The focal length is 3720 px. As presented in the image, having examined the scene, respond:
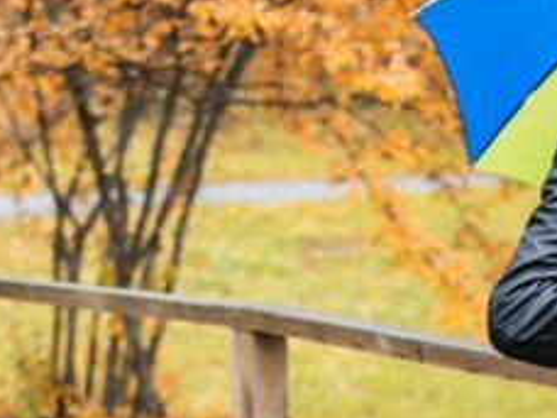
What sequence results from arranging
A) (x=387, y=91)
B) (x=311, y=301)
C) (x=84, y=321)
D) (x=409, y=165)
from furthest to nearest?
(x=311, y=301) → (x=84, y=321) → (x=409, y=165) → (x=387, y=91)

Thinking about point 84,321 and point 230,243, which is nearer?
point 84,321

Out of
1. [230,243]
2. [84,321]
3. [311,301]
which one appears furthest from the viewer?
[230,243]

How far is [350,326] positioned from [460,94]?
1843mm

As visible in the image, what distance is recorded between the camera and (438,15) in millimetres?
6560

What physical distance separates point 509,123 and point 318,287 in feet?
99.9

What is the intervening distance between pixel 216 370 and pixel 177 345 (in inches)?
67.3

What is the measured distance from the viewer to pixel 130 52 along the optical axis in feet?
58.9

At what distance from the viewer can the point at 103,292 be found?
10.1 m

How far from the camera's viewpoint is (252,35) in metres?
15.9

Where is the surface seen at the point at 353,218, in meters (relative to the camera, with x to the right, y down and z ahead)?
(0.92, 0.12, 45.72)

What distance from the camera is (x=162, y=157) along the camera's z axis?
20723 millimetres

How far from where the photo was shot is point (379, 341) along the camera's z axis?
8.31 m

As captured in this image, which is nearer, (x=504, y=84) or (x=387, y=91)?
(x=504, y=84)

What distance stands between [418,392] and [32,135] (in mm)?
7658

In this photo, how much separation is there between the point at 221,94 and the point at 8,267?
16733mm

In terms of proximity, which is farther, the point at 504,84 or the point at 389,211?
the point at 389,211

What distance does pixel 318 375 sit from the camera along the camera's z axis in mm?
28898

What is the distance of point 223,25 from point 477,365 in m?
8.95

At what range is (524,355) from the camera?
5.36 m

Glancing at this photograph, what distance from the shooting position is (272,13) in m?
15.9

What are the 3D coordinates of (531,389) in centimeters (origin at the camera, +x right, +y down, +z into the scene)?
(199, 142, 2921)

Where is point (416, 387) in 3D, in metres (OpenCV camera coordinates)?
(1.06, 1.37, 28.43)
